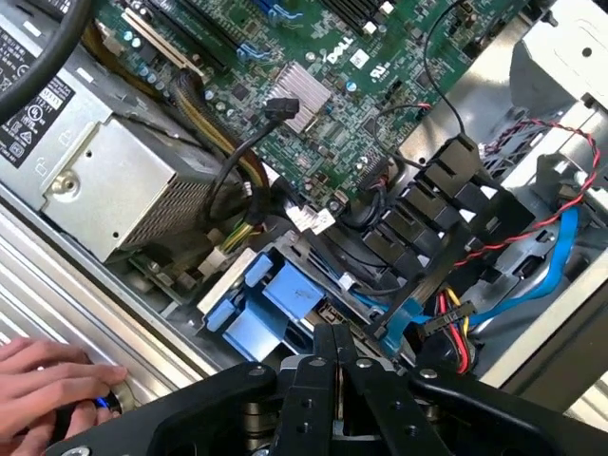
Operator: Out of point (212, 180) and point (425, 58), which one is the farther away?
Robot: point (425, 58)
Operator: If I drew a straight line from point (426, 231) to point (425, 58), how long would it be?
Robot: ~0.154 m
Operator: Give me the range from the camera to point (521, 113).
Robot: ~0.325 m
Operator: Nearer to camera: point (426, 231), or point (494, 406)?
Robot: point (494, 406)
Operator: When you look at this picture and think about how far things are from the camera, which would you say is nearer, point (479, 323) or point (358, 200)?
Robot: point (479, 323)
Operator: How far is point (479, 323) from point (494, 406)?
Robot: ~0.143 m
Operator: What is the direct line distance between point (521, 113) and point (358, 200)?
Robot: ~0.162 m
